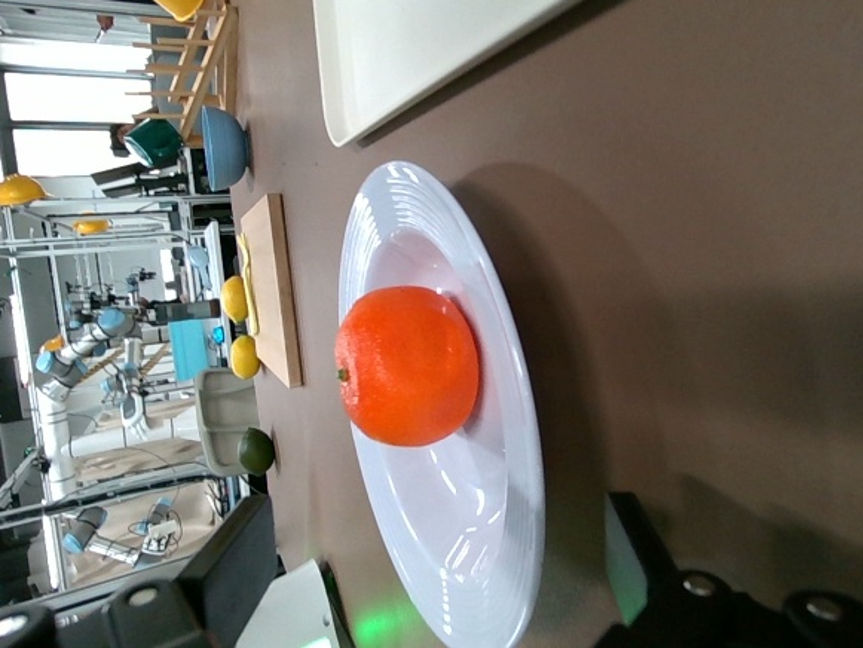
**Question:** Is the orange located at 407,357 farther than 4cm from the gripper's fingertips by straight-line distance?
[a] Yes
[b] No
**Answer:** [a]

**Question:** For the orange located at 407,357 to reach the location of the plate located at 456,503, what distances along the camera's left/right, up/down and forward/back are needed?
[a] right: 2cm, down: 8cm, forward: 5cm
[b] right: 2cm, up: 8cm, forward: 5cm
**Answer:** [a]

